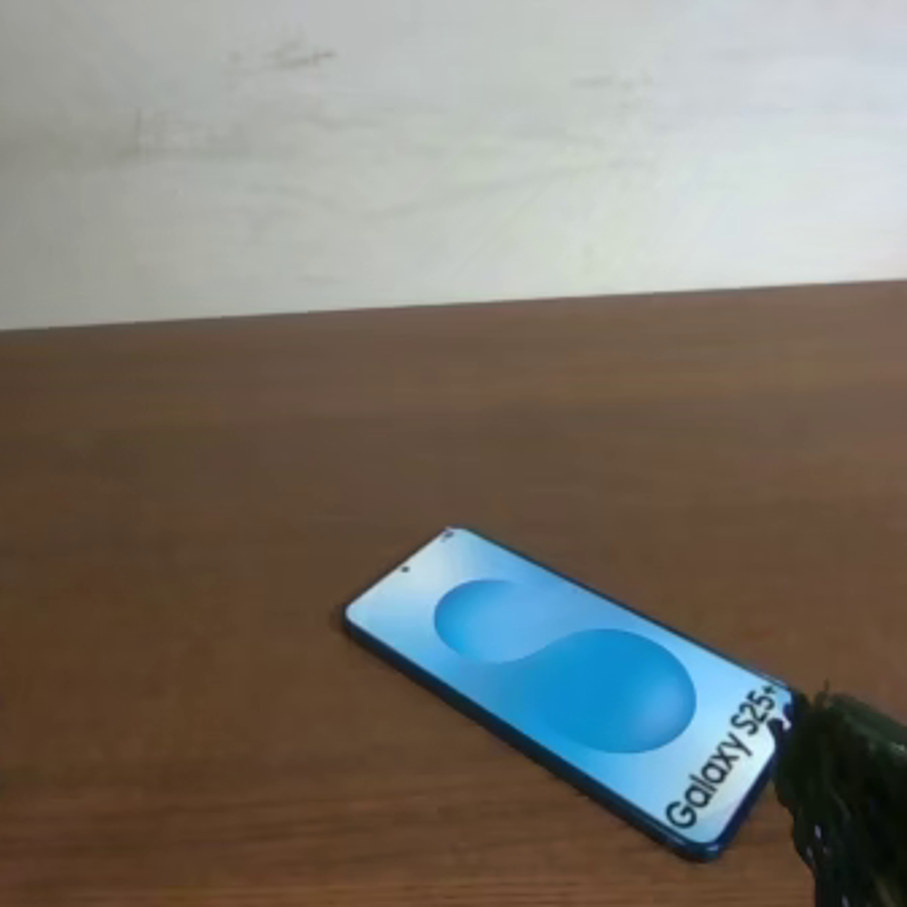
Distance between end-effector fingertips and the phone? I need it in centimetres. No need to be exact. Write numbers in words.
twenty-three centimetres

